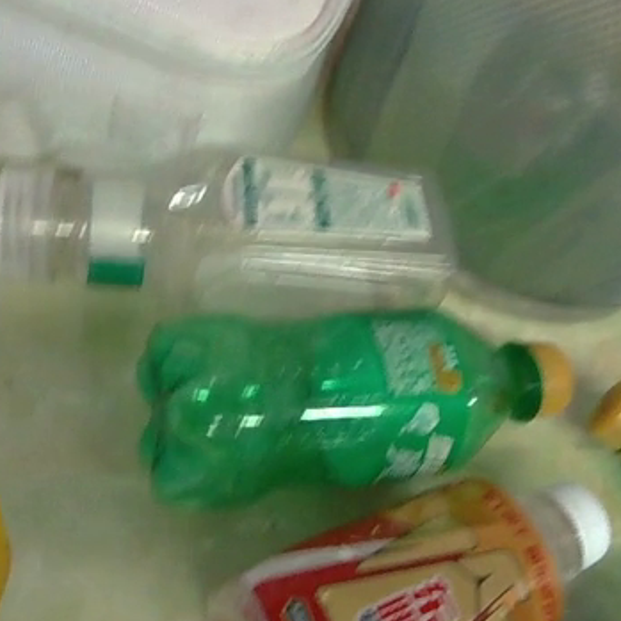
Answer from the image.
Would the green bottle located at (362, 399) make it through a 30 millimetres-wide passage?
nope
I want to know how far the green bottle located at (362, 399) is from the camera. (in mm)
216 millimetres
